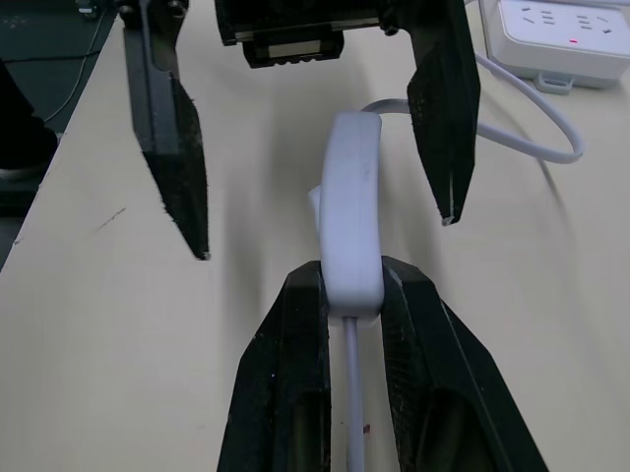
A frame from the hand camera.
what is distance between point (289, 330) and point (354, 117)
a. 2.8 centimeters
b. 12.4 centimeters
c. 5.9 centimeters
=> c
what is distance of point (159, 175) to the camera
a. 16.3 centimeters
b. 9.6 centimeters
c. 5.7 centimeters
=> b
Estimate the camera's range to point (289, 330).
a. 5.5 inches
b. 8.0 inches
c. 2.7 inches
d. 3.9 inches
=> c
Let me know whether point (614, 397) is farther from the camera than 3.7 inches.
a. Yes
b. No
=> a
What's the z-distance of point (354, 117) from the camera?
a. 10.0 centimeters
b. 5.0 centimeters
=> a
